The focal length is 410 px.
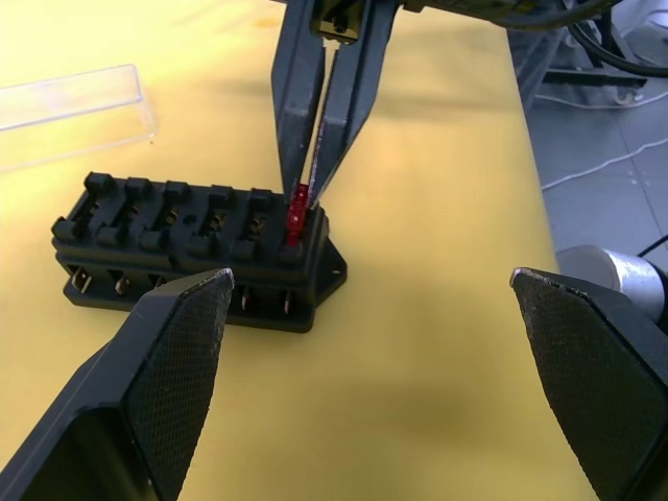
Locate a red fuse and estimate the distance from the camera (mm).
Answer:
(297, 212), 138 mm

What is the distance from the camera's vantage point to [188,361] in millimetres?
74

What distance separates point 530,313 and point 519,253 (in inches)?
3.27

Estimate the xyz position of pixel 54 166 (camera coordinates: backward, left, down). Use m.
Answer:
(-0.205, 0.140, -0.038)

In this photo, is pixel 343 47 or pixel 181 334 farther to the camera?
pixel 343 47

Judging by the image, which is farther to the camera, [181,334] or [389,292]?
[389,292]

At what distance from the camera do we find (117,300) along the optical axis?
5.85 inches

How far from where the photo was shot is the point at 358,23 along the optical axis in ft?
0.425

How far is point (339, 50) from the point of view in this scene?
128 mm

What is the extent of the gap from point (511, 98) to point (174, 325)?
0.234m

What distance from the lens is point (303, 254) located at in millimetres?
132

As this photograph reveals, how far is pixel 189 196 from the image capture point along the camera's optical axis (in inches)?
5.95

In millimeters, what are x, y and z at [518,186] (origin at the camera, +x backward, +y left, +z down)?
(-194, -88, -27)

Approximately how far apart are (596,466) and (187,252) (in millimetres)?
120

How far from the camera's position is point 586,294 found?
76 mm

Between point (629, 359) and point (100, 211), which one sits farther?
point (100, 211)

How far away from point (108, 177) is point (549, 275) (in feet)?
0.488

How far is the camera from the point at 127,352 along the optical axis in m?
0.061
